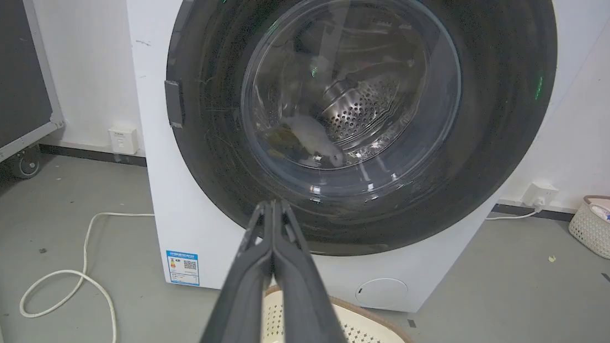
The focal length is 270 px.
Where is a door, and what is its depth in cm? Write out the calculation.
Location: (499, 127)
Opposite edges: (173, 128), (538, 128)
Span in pixels = 538 - 173 = 365 px
Actual span ~ 48.4 cm
Distance = focal length * actual span / span in pixels = 270 * 48.4 / 365 = 35.8 cm
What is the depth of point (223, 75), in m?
0.366
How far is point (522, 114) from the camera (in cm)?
32.7
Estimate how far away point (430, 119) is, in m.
0.403
